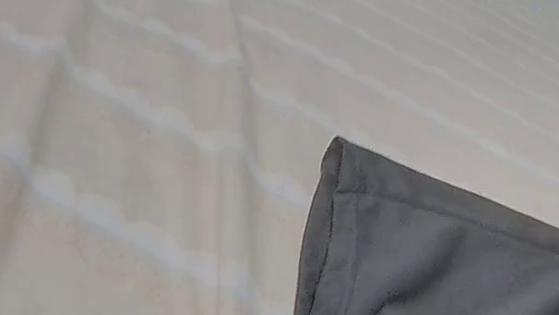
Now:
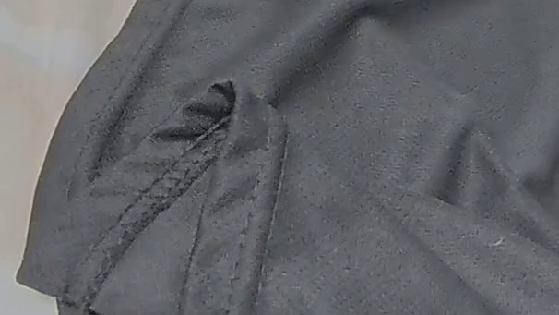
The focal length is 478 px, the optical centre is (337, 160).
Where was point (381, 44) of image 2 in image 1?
out of view
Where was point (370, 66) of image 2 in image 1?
out of view
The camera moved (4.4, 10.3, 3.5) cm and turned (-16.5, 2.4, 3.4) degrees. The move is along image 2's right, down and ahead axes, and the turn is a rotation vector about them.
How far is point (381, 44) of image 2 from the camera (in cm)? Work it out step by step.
Match in image 1: out of view, so can't triangulate
Depth ≈ 18.6 cm
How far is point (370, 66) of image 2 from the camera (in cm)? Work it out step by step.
Match in image 1: out of view, so can't triangulate
Depth ≈ 17.8 cm
